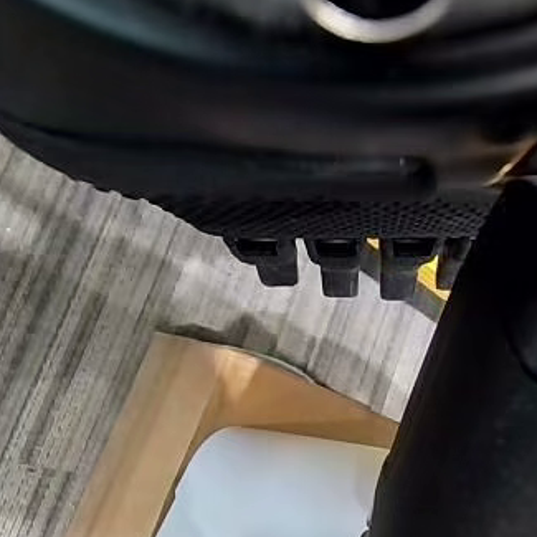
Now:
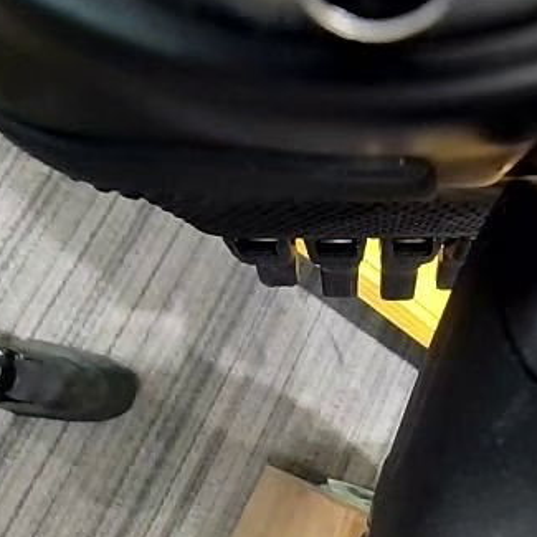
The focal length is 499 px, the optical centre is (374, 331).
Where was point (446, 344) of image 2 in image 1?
on the gripper
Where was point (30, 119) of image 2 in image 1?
on the gripper
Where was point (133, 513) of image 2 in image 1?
[8, 379]
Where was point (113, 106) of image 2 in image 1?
on the gripper
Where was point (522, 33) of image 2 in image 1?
on the gripper
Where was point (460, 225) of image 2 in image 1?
on the gripper
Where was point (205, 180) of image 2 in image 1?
on the gripper
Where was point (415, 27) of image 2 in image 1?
on the gripper
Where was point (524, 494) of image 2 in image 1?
on the gripper
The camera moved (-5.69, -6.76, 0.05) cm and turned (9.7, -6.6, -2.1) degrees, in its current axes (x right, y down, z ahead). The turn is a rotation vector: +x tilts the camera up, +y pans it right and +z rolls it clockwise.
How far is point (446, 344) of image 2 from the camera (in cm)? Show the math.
Same point in image 1: it moves with the camera, so can't triangulate
Estimated depth ≈ 7.8 cm
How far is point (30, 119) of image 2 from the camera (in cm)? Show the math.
Same point in image 1: it moves with the camera, so can't triangulate
Estimated depth ≈ 5.6 cm
